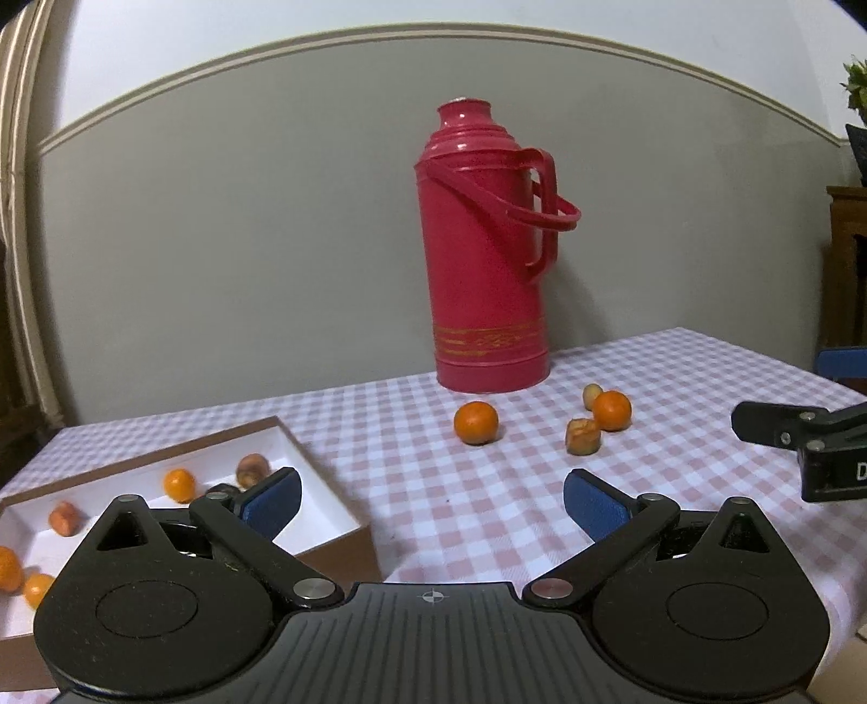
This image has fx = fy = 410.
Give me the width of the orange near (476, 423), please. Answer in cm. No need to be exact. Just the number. 4
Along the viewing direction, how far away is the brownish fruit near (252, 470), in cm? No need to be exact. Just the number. 31
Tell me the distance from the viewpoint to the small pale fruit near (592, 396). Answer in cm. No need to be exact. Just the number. 39
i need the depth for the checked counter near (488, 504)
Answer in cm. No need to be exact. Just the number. 28
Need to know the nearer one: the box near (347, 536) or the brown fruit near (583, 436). box
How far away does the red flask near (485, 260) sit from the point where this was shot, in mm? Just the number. 438
